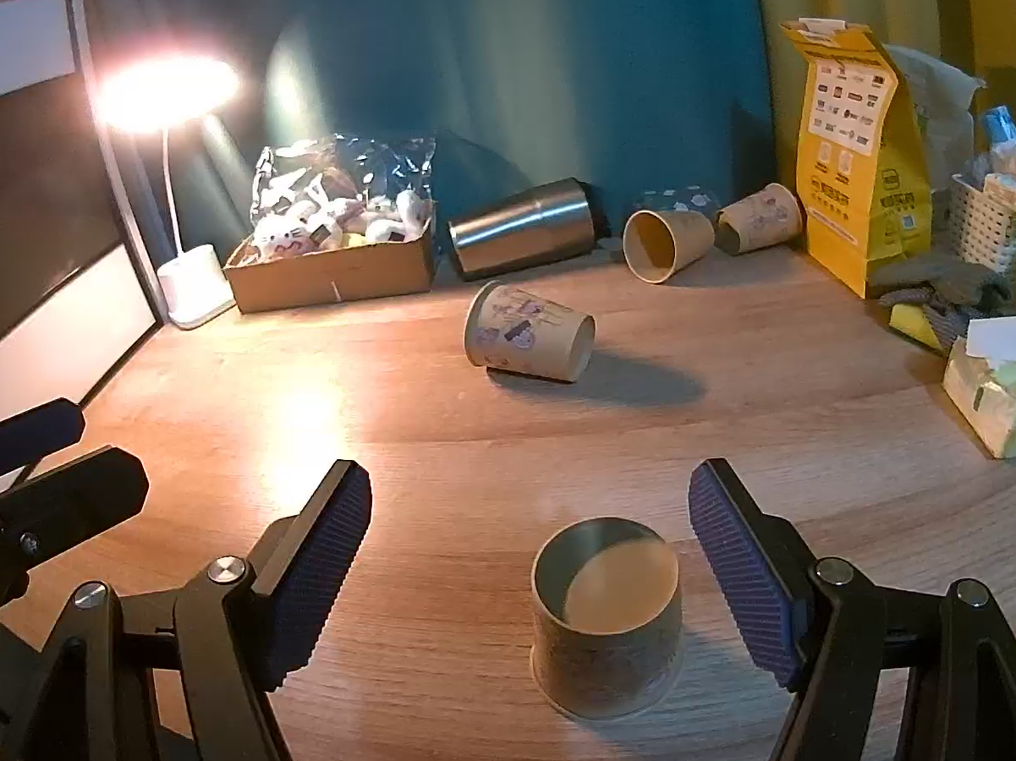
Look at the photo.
Suppose you stand behind the camera facing the same way. Which shoulder, right or left, is the lit lamp farther from?
right

In the camera's view, which way would the lit lamp need to slide to line up with the steel tumbler: left or right?
right

If pixel size alone were used to judge real size, would that method overestimate or underestimate the patterned paper cup relative to the steel tumbler?
overestimate

To approach the yellow paper bag near (851, 153), should a gripper at the image's centre head right or left in the picture?
right

Turn the image a quarter turn anticlockwise: which of the lit lamp or the steel tumbler is then nearer the right-hand edge?
the steel tumbler

